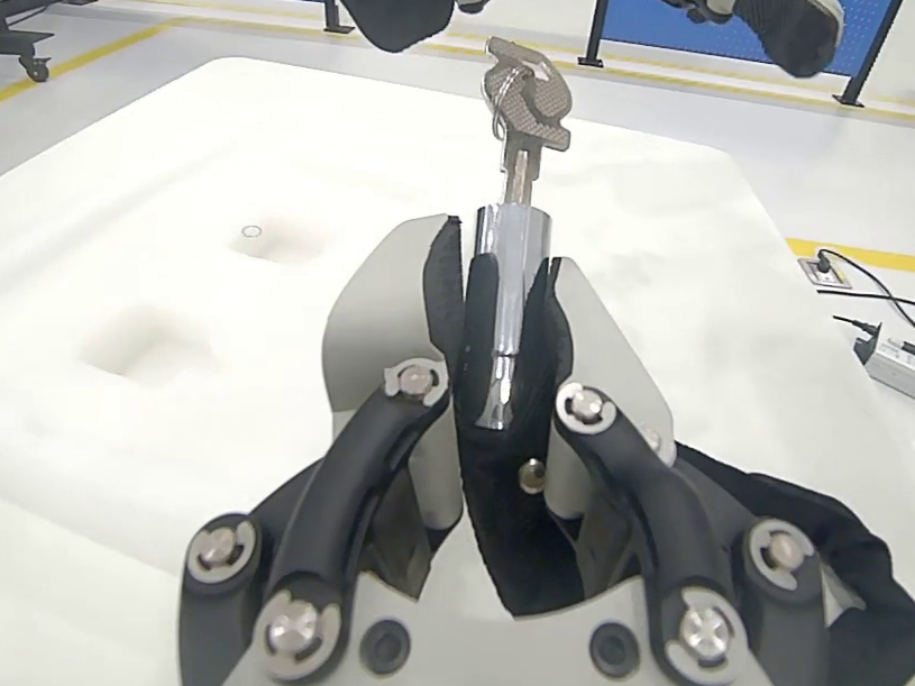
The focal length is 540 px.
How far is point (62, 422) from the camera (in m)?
0.187
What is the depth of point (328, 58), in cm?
260.1
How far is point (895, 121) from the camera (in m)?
2.908
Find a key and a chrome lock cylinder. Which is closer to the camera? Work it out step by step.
Key: at (527, 109), depth ~ 13.8 cm
Chrome lock cylinder: at (502, 310), depth ~ 11.5 cm
Comparison: 11.5 < 13.8
Answer: chrome lock cylinder
